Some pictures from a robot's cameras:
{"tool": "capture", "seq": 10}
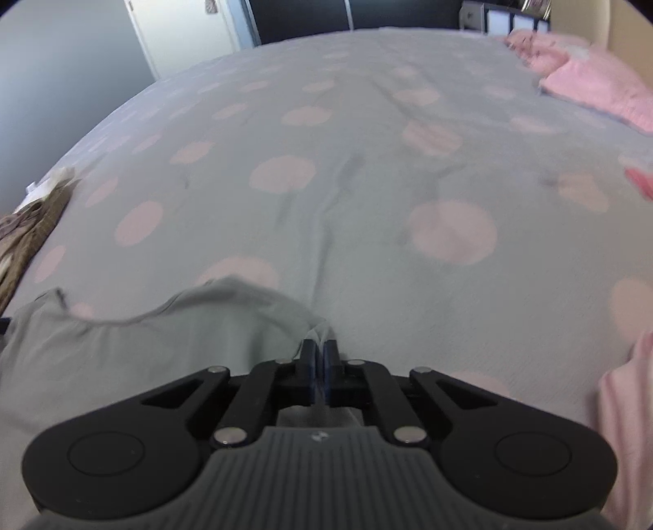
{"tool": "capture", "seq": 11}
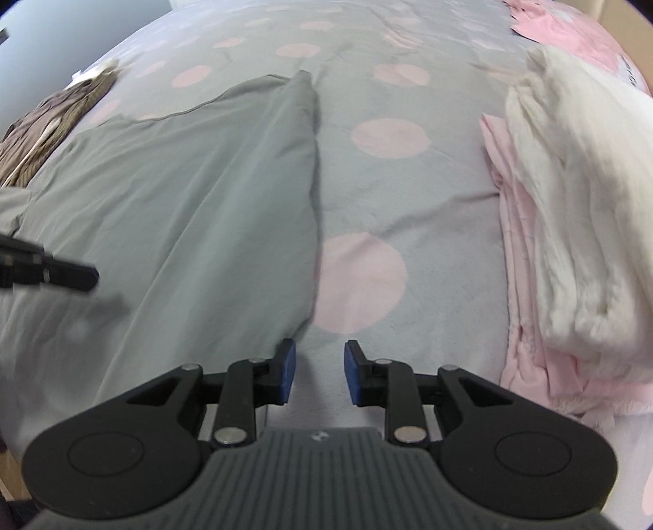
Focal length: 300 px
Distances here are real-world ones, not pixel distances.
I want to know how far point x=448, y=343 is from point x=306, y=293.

The vector from point x=448, y=343 to point x=306, y=293 has a length of 9.2 cm.

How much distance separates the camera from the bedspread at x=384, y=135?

As far as I can tell, the bedspread at x=384, y=135 is 25.5 cm from the camera.

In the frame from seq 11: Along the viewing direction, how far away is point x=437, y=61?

The scene depth at point x=437, y=61 is 33.2 cm.

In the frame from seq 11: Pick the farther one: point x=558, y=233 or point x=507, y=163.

Of point x=558, y=233 and point x=507, y=163, the more remote from the camera is point x=507, y=163.

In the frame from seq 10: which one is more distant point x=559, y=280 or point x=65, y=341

Between point x=65, y=341 and point x=559, y=280, the one that lies farther from the camera is point x=65, y=341.

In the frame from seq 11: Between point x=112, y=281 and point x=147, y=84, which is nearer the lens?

Between point x=147, y=84 and point x=112, y=281, the one closer to the camera is point x=112, y=281.

